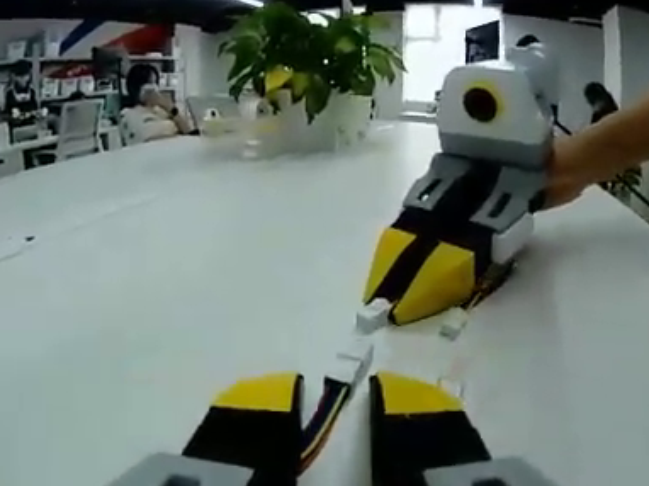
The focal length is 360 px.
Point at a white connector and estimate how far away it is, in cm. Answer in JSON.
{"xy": [372, 316], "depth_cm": 16.4}
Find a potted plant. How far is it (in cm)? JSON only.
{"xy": [298, 62], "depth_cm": 62.3}
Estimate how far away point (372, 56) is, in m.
0.686
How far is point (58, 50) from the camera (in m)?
3.849
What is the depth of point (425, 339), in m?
0.158
